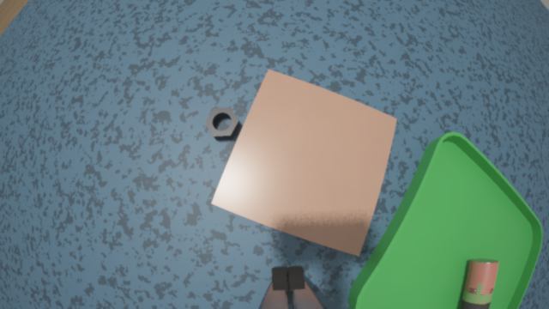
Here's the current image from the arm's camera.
the nut at (219, 116) z distance from camera: 16.0cm
sensor-to-tile at (308, 163) distance: 15.6cm
distance from camera to the surface at (227, 165): 15.5cm
camera-to-surface at (529, 94) distance: 18.5cm
camera-to-surface at (505, 172) distance: 16.2cm
